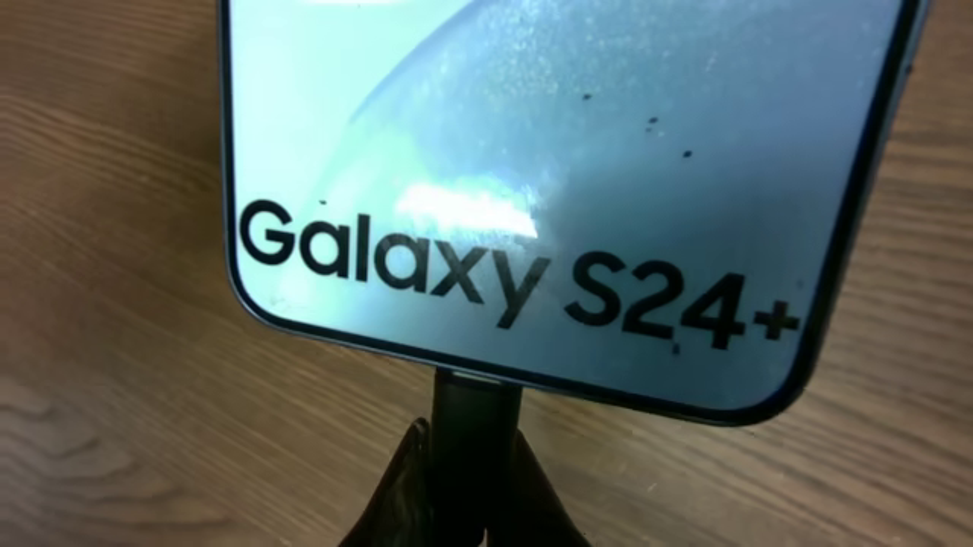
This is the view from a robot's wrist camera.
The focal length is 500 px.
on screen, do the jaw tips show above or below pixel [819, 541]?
above
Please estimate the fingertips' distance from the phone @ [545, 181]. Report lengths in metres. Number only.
0.060
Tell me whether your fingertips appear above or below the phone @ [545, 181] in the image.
below
